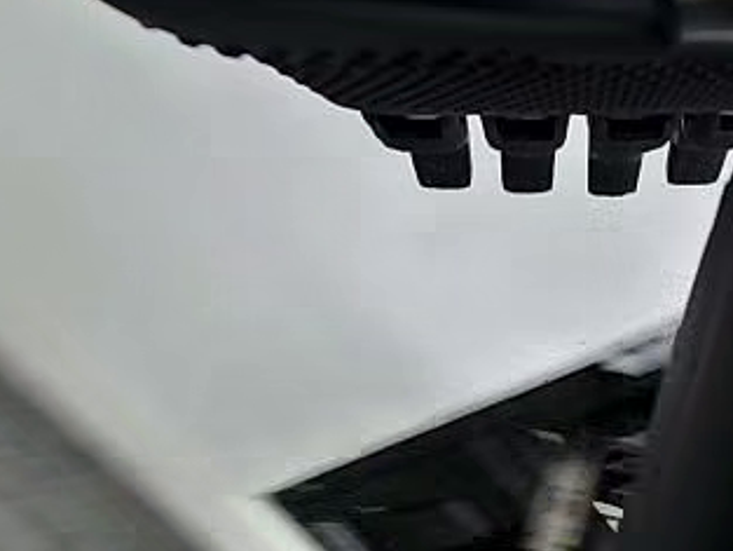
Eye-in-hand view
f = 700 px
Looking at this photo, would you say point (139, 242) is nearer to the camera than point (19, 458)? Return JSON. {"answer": true}
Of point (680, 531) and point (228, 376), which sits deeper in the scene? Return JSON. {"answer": "point (228, 376)"}
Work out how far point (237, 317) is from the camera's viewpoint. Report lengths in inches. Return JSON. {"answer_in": 20.3}
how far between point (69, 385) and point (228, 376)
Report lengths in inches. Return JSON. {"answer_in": 6.3}
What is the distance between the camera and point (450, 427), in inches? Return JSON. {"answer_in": 19.2}
